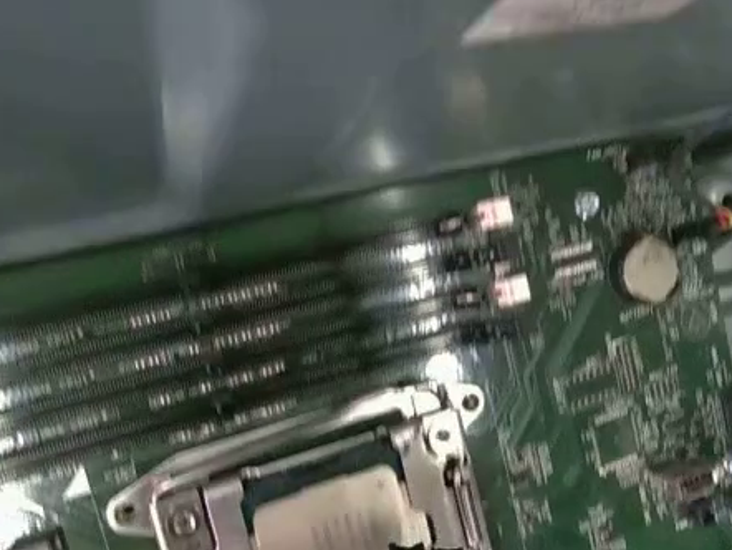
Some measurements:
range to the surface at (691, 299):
21.2 cm
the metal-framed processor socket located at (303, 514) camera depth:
16.3 cm
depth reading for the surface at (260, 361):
17.0 cm
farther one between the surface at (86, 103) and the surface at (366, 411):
the surface at (366, 411)
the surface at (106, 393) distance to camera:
15.9 cm
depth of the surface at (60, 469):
15.6 cm
